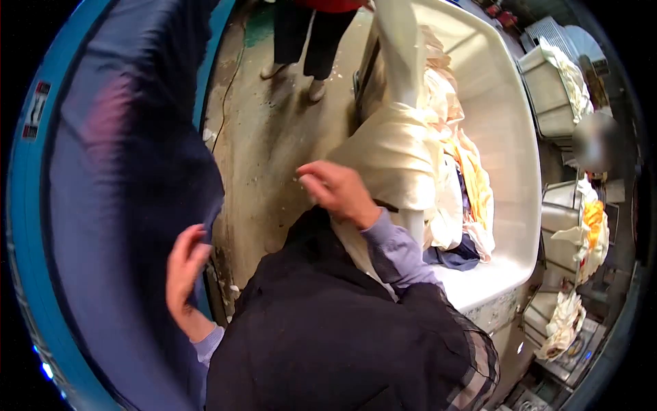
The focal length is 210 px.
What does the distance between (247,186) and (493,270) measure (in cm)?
134.0

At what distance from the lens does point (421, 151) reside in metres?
0.430

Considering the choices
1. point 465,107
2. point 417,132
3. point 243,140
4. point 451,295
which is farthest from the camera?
point 243,140

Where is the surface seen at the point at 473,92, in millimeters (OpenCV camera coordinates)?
(736, -608, 755)

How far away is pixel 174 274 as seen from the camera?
0.255m

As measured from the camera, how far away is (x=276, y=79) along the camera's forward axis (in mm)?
1125

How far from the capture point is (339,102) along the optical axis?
47.20 inches

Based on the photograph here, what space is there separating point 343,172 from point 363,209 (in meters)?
0.063

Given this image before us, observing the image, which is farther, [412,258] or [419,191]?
[419,191]

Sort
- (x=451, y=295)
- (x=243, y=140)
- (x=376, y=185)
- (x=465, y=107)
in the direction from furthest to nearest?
(x=243, y=140), (x=465, y=107), (x=451, y=295), (x=376, y=185)

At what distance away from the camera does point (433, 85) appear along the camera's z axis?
682 millimetres

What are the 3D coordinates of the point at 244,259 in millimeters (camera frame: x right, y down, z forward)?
(-522, 291, 1182)

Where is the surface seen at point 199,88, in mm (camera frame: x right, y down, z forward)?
(-649, -613, 765)

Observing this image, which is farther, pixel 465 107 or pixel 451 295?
pixel 465 107

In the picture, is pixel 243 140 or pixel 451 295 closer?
pixel 451 295

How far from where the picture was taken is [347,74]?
3.964 ft

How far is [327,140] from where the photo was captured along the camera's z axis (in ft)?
4.052

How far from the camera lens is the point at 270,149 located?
3.902 ft

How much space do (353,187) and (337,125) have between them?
1.047 metres

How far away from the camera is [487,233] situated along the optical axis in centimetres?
75.9

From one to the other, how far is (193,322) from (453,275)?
2.899ft

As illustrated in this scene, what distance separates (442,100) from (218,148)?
47.38 inches

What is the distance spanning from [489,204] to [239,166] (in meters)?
1.368
